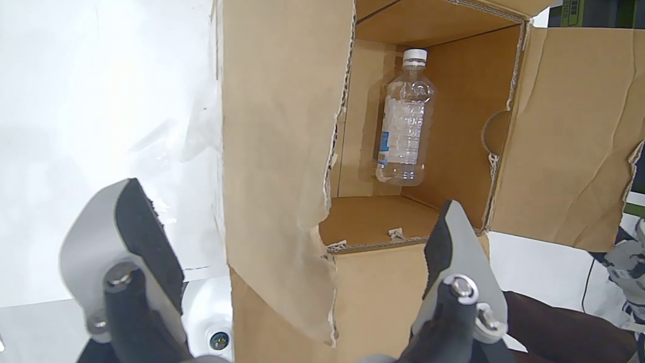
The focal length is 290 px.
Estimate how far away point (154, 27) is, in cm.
31.8
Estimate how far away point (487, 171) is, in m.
0.34
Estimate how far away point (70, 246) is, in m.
0.08
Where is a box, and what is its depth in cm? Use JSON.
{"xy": [283, 77], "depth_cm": 14.5}
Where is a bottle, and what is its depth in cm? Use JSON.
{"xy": [403, 126], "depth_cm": 39.2}
